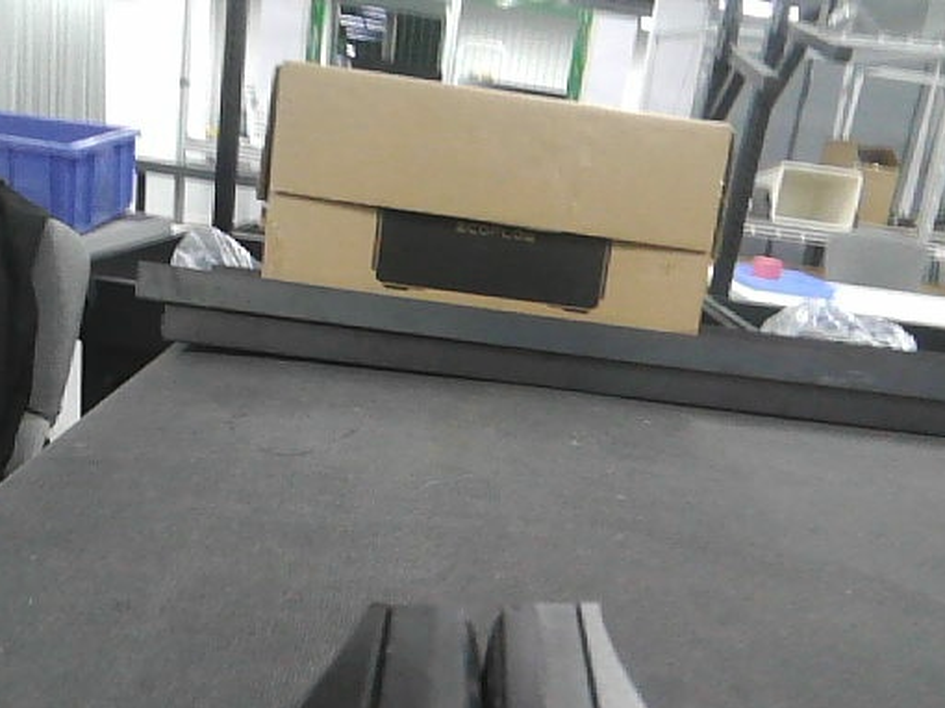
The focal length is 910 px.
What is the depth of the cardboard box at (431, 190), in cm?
90.6
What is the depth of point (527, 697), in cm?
9.2
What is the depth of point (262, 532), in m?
0.563
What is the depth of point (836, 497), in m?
0.751
